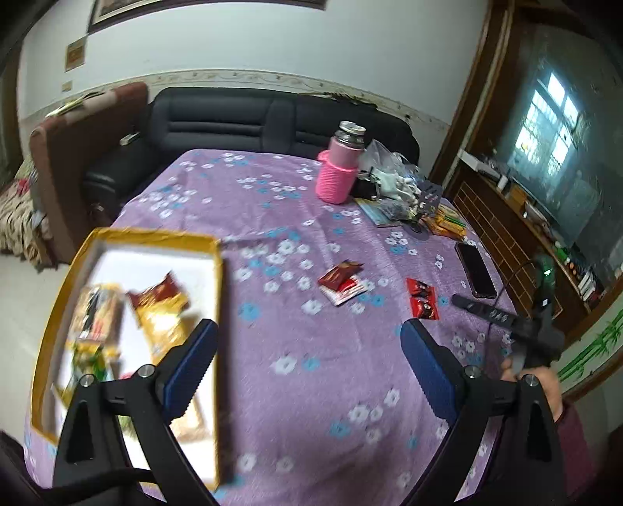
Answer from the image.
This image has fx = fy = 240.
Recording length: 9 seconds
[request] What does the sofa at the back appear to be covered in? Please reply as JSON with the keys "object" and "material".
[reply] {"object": "sofa", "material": "black leather or imitation leather"}
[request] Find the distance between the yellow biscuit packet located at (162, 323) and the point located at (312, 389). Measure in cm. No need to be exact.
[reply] Roughly 18 centimetres
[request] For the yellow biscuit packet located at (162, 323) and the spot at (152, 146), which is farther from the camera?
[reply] The spot at (152, 146)
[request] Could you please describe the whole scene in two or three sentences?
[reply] A table with a flowered purple cloth stands in a living room, holding a gold-rimmed white tray of snack packets, a pink flask, a phone and some loose wrappers. Behind it is a black sofa against a pale wall, with a wooden cabinet to the right. The dark jaws of a gripper reach in from the bottom, and a hand is visible at the lower right.
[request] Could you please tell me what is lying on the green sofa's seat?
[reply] The sofa is black, not green.
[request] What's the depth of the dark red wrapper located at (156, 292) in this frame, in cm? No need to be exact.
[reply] Roughly 24 centimetres
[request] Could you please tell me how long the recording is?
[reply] 9 seconds
